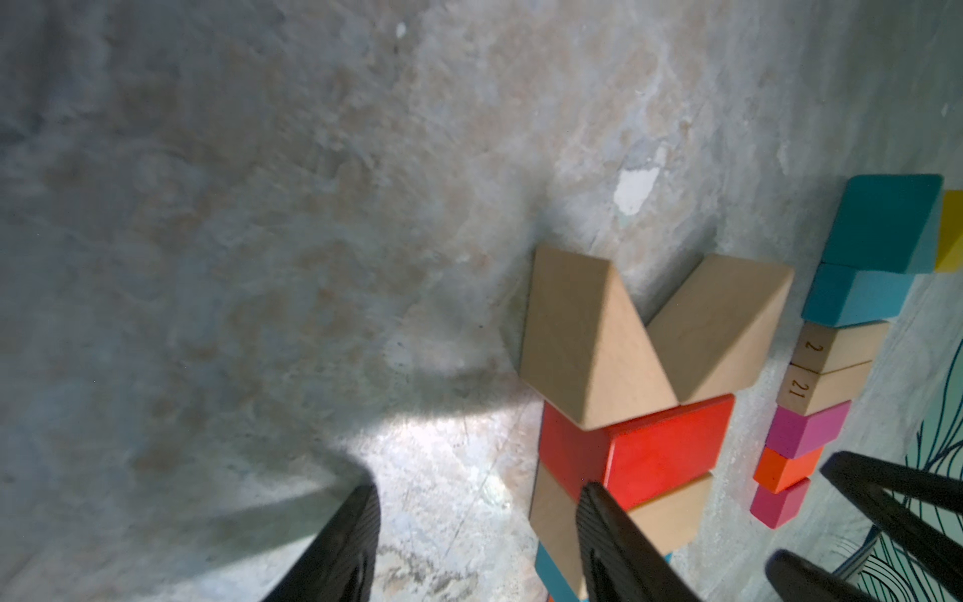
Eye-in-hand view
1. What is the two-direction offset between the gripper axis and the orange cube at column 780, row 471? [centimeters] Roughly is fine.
The gripper should go 19 cm to the right and 9 cm down.
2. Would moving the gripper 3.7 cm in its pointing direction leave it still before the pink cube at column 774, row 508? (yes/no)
yes
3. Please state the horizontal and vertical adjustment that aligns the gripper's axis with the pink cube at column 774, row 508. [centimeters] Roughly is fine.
To line the gripper up with the pink cube at column 774, row 508 in its own frame, it should move 20 cm to the right and 12 cm down.
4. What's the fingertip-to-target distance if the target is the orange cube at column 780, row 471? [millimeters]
About 221 mm from the orange cube at column 780, row 471.
